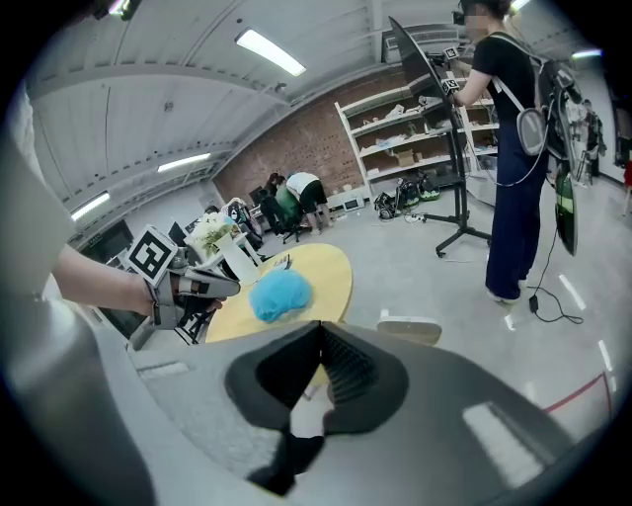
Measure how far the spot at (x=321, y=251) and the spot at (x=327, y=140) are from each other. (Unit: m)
3.2 meters
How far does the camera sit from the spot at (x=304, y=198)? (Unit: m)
2.3 meters
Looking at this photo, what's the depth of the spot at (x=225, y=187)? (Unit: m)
4.3 meters
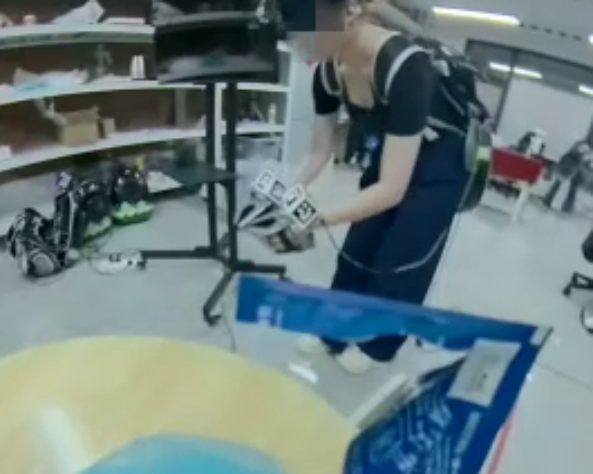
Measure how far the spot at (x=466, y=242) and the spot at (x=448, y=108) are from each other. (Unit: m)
2.2 meters
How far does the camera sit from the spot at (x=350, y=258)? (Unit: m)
1.2 meters
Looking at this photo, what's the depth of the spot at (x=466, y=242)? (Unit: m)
2.8 meters
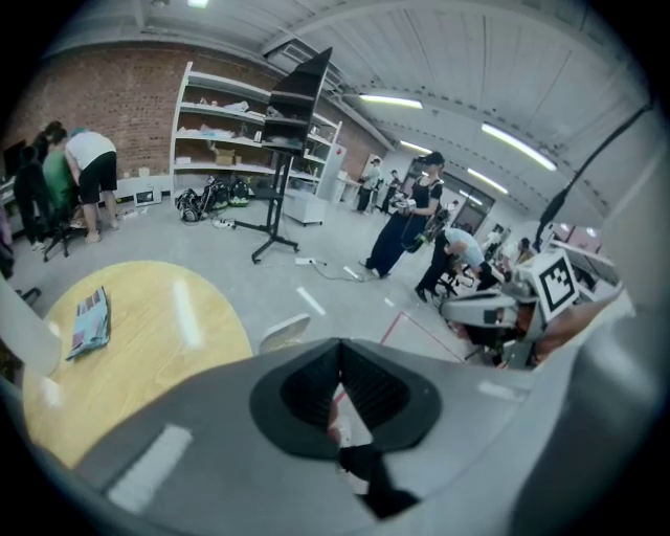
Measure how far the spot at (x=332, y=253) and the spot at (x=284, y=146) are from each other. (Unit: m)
1.4 meters
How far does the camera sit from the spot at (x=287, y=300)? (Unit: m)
1.2 meters
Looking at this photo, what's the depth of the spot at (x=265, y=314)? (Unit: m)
1.1 meters
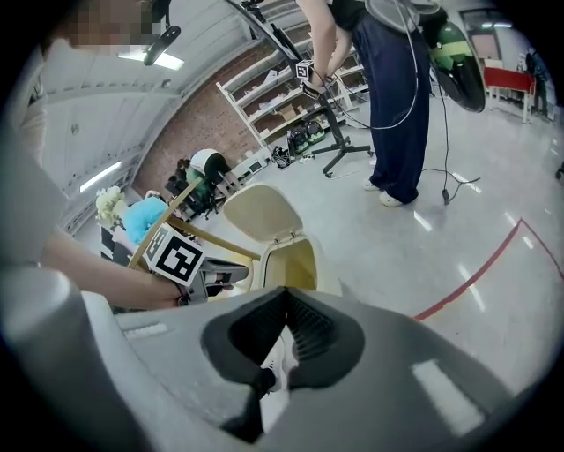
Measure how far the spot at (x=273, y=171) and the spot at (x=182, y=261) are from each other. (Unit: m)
2.4 meters
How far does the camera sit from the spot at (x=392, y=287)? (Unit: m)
0.5 meters
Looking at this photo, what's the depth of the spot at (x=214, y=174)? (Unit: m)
2.1 meters
